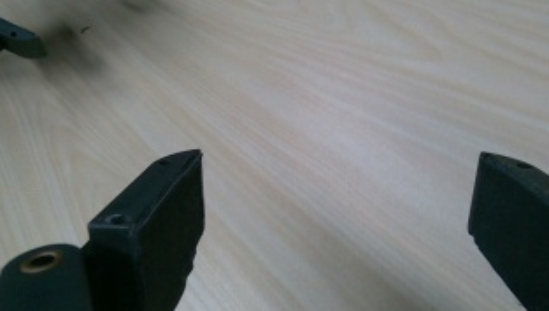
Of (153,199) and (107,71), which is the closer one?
(153,199)

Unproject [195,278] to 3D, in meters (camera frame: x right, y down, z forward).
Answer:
(-0.034, 0.053, 0.169)

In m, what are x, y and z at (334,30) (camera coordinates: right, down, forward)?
(0.036, -0.074, 0.223)

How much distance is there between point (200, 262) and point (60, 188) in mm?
116

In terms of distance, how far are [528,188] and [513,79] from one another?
0.114 meters

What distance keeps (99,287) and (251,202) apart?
0.371 feet

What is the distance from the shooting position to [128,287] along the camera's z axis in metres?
0.067

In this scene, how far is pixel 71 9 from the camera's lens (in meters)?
0.376

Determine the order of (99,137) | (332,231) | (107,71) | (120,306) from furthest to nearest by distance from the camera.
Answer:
1. (107,71)
2. (99,137)
3. (332,231)
4. (120,306)

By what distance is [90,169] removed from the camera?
23.4 centimetres

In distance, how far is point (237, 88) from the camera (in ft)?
0.742

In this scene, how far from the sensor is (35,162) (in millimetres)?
257

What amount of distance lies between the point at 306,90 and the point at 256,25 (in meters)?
0.076

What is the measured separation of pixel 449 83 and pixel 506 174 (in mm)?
108

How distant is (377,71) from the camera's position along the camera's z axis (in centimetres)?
19.5

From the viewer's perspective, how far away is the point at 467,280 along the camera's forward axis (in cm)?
13.0

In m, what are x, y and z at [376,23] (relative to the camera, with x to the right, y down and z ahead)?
(0.059, -0.076, 0.213)

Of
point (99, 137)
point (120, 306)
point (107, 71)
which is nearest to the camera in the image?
point (120, 306)

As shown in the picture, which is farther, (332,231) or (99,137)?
(99,137)

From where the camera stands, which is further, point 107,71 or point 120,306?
point 107,71

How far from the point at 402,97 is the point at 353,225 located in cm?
6.9

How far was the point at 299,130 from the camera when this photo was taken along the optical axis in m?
0.192

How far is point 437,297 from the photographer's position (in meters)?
0.131
